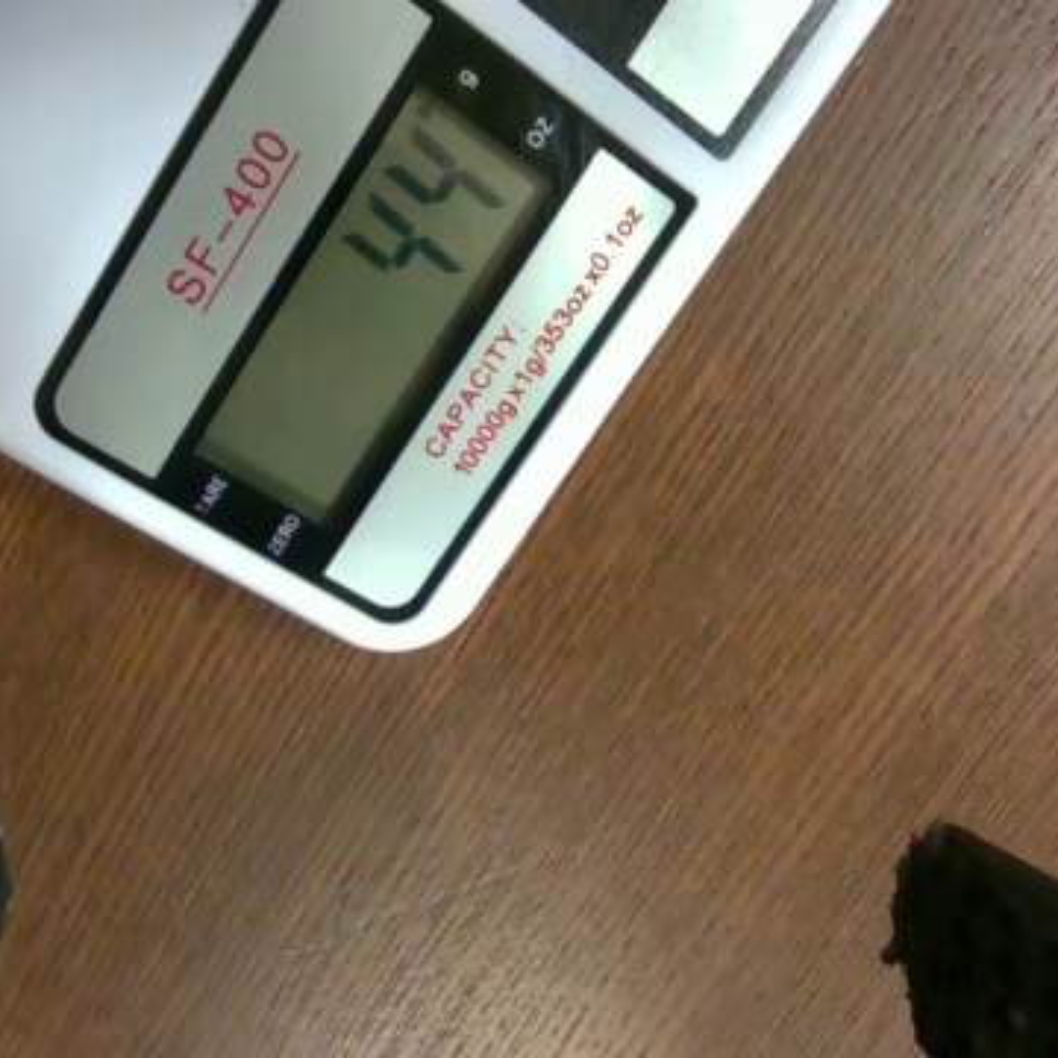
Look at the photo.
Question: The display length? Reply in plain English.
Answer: About 51 millimetres, I think.

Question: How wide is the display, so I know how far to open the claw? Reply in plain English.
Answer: About 20 millimetres.

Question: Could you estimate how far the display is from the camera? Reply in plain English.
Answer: Close to 117 millimetres.

